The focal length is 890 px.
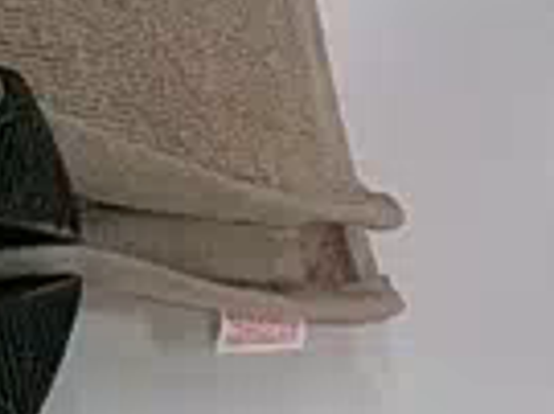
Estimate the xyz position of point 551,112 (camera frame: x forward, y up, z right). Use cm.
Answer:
(39.0, 4.2, 12.3)

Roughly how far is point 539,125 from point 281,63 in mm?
150

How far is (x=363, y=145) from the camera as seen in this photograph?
1.014 ft

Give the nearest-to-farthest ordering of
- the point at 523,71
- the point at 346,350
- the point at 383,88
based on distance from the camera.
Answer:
the point at 346,350 → the point at 383,88 → the point at 523,71

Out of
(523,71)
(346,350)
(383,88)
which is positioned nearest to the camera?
(346,350)

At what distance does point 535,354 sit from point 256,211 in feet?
0.480

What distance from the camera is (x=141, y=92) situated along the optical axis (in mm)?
246

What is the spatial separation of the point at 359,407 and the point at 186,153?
3.69 inches

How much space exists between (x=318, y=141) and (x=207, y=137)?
0.042 meters

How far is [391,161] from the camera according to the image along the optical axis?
315 mm

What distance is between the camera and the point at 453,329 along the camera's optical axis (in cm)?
30.9

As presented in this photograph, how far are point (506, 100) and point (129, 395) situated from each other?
21.8 centimetres

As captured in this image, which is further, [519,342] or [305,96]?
[519,342]

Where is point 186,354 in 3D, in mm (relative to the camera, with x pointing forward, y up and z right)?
(241, -40, -23)

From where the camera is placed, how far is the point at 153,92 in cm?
24.9

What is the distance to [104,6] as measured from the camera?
24.7 cm

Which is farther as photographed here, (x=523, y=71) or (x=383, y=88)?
(x=523, y=71)

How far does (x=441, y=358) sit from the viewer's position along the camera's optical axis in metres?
0.301

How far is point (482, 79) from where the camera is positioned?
36.4 cm

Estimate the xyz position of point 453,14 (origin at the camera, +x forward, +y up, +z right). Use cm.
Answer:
(36.4, 7.9, 7.3)

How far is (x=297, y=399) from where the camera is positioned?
25.8 centimetres

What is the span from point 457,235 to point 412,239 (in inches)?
0.98
